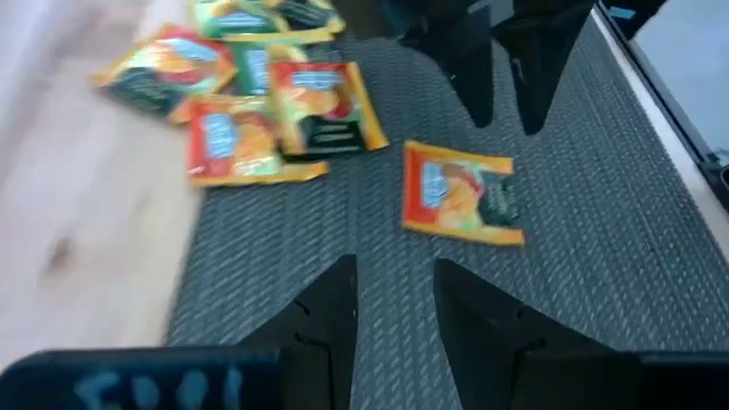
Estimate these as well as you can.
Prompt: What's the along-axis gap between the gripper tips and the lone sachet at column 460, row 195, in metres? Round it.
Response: 0.13

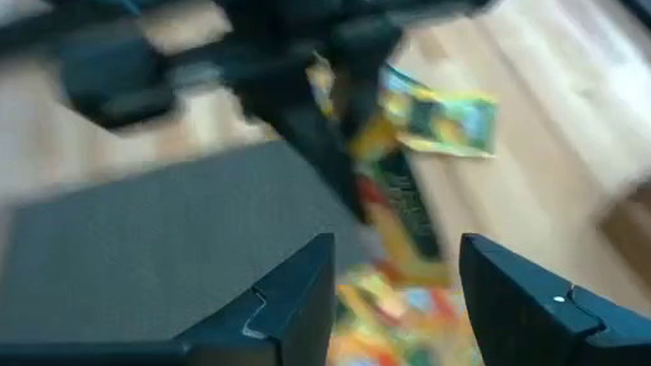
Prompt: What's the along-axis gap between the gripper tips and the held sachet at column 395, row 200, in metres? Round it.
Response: 0.06

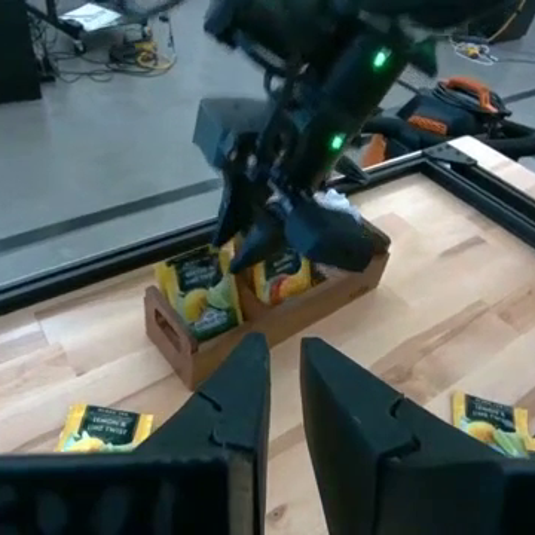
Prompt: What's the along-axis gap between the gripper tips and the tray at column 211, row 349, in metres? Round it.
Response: 0.25

